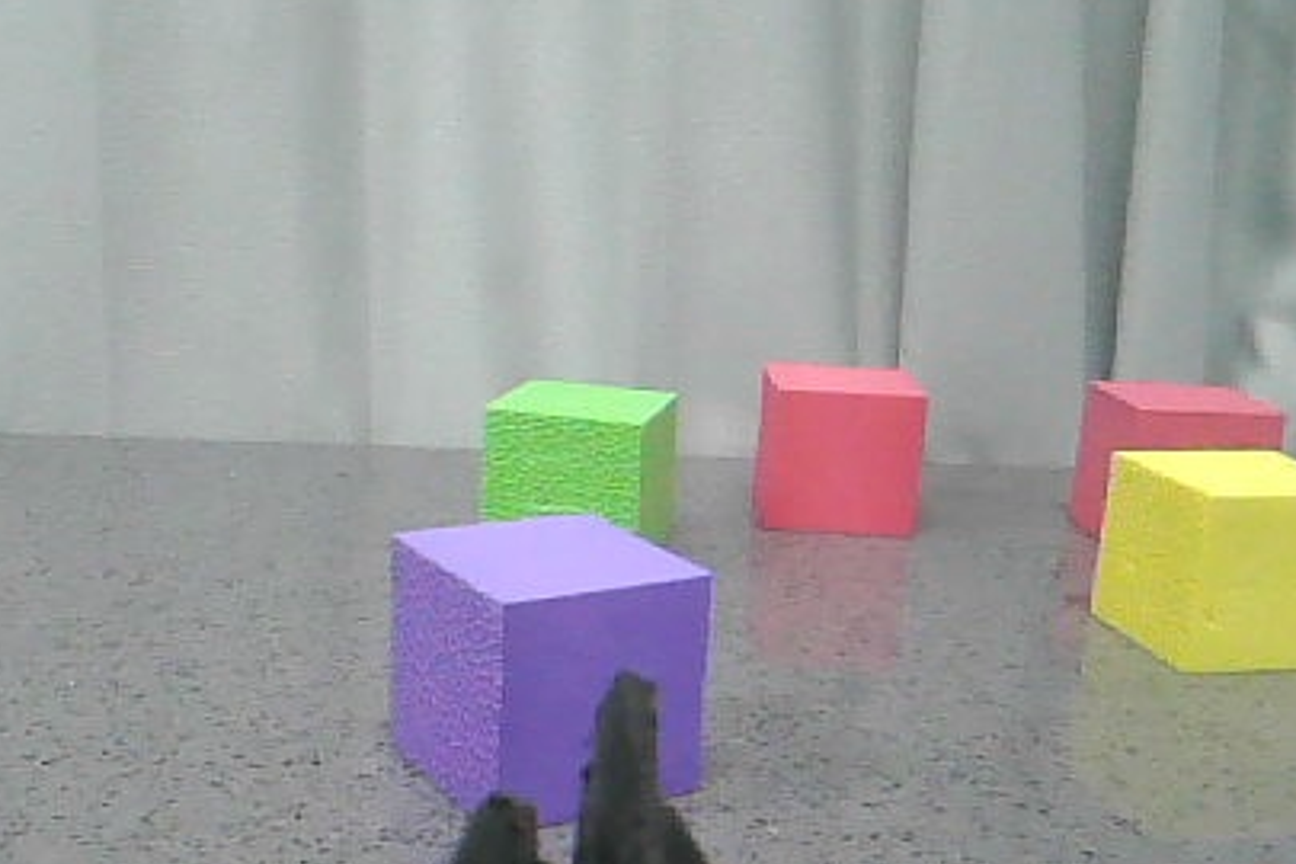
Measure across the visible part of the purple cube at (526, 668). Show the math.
Actual span ≈ 8.1 cm
Edges: (395, 668), (705, 668)
Span in pixels = 705 - 395 = 310 px
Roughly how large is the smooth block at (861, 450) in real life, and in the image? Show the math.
Actual span ≈ 6.6 cm
Edges: (760, 445), (923, 454)
Span in pixels = √((923 - 760)² + (454 - 445)²) = 163 px
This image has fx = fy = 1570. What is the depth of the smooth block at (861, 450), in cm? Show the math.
Depth = focal length × actual span / span in pixels = 1570 × 6.6 / 163 = 63.6 cm
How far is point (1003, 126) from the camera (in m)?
0.731
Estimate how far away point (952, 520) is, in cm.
67.7
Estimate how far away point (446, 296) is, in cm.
74.8
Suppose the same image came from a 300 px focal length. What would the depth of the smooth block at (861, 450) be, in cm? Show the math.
Depth = focal length × actual span / span in pixels = 300 × 6.6 / 163 = 12.1 cm
